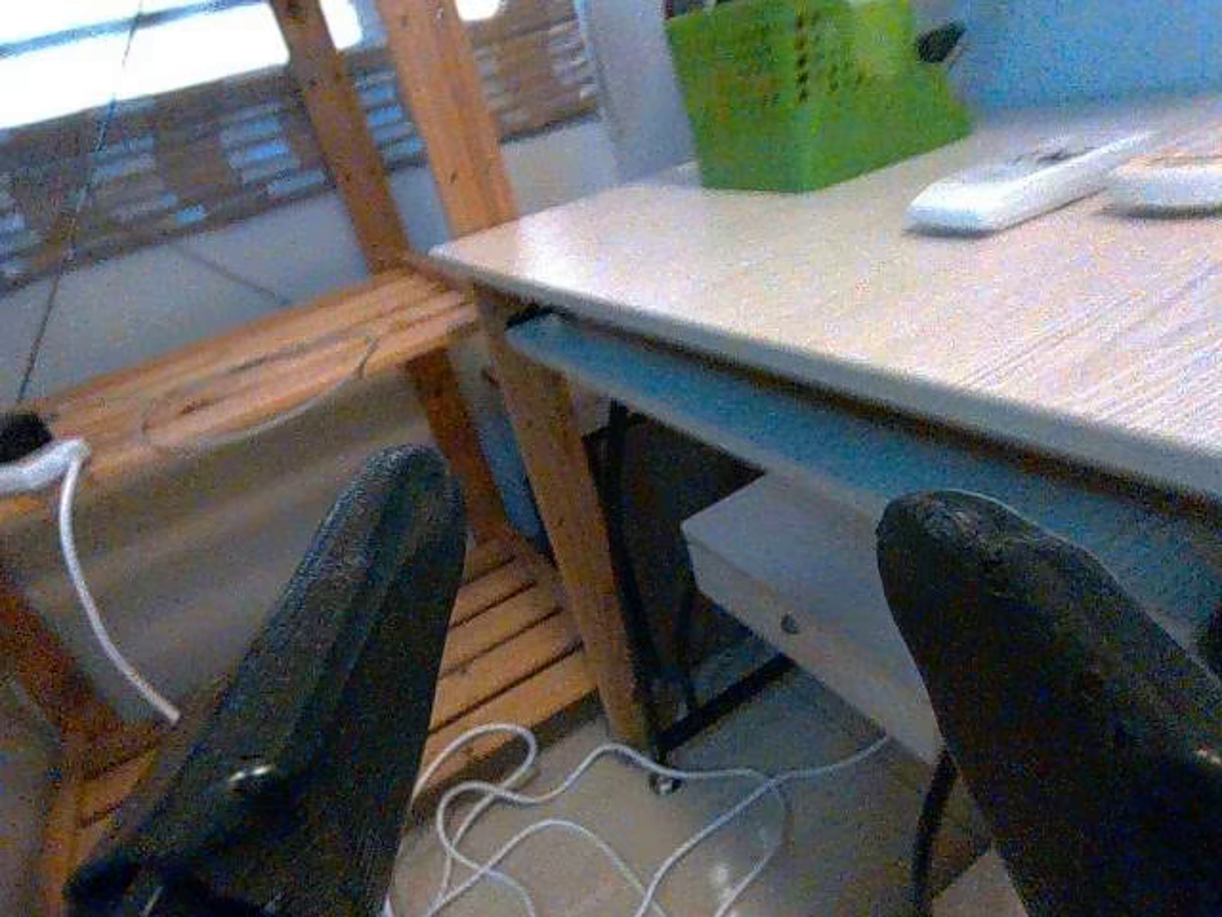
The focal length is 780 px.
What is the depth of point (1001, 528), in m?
0.08
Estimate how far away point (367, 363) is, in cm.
69.2
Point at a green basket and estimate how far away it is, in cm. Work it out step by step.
Pixel: (812, 86)
Opposite edges: (687, 118), (918, 57)
Size in pixels = √((918 - 687)² + (118 - 57)²) = 239 px
Real size ≈ 16.3 cm
Distance from the camera = focal length · real size / size in pixels = 780 · 16.3 / 239 = 53.2 cm
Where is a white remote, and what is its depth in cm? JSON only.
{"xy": [1014, 184], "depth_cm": 34.5}
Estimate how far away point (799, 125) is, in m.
0.49
